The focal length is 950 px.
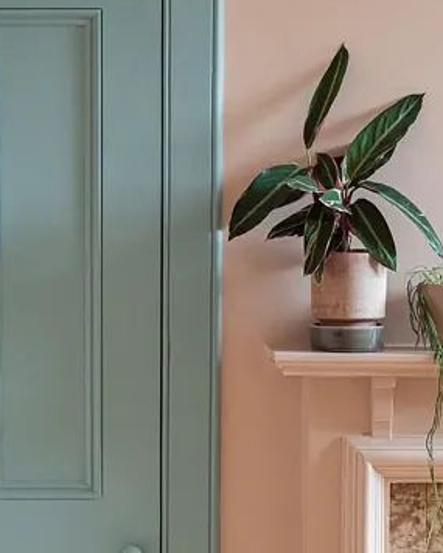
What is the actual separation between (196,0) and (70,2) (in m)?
0.22

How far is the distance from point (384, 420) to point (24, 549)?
688 mm

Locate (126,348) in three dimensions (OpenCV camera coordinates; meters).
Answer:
(-0.17, 0.13, 1.70)

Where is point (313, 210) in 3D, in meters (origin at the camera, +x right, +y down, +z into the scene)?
(0.15, -0.11, 1.59)

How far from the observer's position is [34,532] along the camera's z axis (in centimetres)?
170

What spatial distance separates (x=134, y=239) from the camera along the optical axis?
170cm

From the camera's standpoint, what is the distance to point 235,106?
1723 millimetres

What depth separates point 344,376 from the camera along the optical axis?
1630 mm

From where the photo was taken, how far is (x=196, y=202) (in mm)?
1699

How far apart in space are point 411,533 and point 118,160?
2.77 feet

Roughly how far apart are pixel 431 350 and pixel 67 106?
773 millimetres

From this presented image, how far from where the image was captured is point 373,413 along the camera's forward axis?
5.40 feet

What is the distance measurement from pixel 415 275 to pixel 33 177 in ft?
2.33

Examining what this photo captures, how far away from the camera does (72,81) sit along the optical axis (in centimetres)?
171

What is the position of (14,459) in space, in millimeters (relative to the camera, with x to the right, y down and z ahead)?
(-375, 332, 1711)

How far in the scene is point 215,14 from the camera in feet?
5.58

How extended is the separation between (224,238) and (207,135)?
19 centimetres

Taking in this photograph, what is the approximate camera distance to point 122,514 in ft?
5.58
